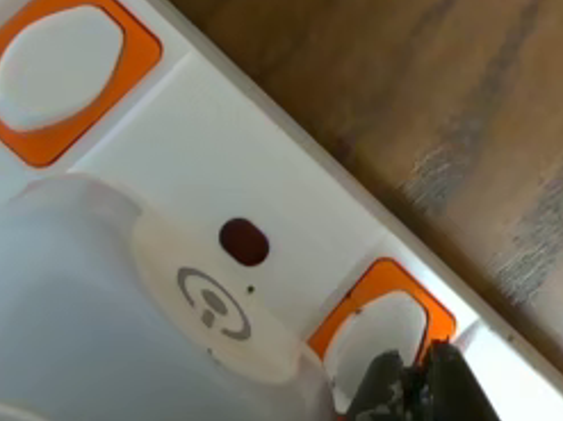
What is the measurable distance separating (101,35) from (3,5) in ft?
0.04

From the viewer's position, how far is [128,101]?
9.6 cm

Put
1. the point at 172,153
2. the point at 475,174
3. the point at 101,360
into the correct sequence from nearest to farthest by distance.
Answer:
the point at 101,360
the point at 172,153
the point at 475,174

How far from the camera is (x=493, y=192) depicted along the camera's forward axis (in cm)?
11.8

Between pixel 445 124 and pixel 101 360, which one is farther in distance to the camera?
pixel 445 124

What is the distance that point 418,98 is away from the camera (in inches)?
4.53

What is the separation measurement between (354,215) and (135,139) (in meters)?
0.03

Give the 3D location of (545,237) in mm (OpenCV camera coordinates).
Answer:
(44, 5, 119)

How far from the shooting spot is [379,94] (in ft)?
0.38

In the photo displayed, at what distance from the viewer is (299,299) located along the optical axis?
99mm

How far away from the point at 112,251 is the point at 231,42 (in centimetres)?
5.4

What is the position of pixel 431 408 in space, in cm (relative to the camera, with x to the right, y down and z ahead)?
(1.6, 2.1, 7.8)

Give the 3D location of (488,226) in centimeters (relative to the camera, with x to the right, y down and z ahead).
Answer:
(3.4, 0.3, 12.0)

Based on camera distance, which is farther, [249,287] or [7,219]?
[249,287]

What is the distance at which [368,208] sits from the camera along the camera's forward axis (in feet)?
0.34

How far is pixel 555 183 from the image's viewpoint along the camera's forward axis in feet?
0.38

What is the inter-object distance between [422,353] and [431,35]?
0.159 ft

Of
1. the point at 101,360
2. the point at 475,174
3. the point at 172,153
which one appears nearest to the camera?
the point at 101,360

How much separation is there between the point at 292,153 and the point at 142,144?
0.76 inches

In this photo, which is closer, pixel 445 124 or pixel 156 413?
pixel 156 413

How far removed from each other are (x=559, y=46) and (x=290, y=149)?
4.8cm

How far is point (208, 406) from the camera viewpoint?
68 millimetres

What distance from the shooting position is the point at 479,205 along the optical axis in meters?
0.12
